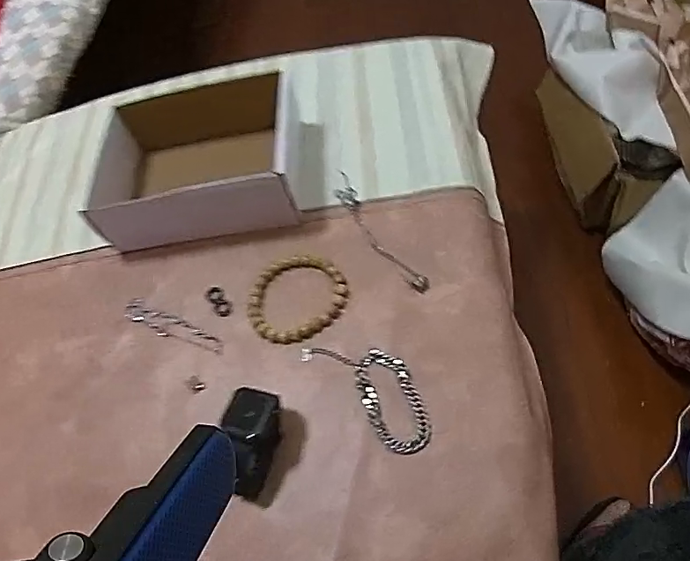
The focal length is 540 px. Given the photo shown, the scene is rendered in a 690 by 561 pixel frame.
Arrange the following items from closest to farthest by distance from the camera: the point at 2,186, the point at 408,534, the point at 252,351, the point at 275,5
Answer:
1. the point at 408,534
2. the point at 252,351
3. the point at 2,186
4. the point at 275,5

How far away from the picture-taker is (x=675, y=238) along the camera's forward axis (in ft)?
2.260

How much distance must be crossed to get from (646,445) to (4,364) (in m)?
0.848

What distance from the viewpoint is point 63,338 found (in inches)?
17.53

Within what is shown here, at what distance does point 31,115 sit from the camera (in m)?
0.636

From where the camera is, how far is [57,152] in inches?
21.89

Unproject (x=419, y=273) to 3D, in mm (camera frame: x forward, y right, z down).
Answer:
(418, 57, -5)

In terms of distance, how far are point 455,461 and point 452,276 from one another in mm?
141

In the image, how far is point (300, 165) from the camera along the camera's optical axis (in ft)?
1.588

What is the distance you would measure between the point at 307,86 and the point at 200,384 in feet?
1.015

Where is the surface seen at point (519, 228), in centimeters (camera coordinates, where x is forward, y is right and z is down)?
(92.1, 30.6, -9.3)

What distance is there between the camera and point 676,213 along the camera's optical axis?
0.683 m

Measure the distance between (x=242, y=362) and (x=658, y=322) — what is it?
0.578 metres

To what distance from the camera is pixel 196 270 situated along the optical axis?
1.484 feet

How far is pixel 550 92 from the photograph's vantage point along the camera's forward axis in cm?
88.5

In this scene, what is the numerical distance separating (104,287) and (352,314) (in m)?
0.232

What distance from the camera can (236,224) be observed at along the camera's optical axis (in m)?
0.447

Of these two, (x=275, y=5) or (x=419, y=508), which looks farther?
(x=275, y=5)

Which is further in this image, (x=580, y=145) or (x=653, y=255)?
(x=580, y=145)

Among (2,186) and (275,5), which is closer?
(2,186)

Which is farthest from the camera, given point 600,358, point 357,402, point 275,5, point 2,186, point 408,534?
point 275,5

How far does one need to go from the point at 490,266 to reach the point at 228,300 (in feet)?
0.690

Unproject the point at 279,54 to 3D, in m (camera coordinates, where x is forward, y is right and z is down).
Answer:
(1.230, -0.175, -0.538)
